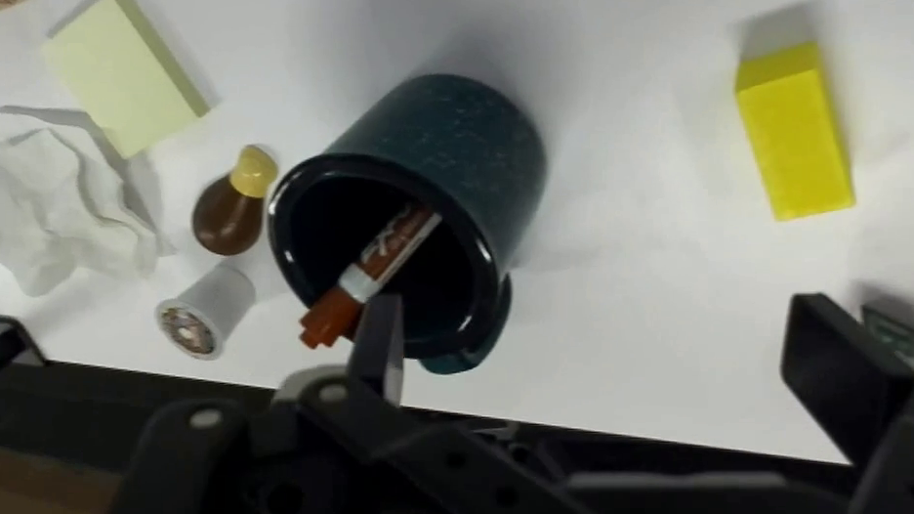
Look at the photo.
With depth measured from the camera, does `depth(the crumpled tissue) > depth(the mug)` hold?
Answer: yes
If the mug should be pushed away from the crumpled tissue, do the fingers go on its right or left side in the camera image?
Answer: left
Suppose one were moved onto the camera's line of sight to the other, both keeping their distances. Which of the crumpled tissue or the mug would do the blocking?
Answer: the mug
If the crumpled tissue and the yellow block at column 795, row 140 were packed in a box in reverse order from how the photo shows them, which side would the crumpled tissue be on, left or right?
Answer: right
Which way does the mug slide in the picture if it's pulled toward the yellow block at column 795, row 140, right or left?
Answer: right
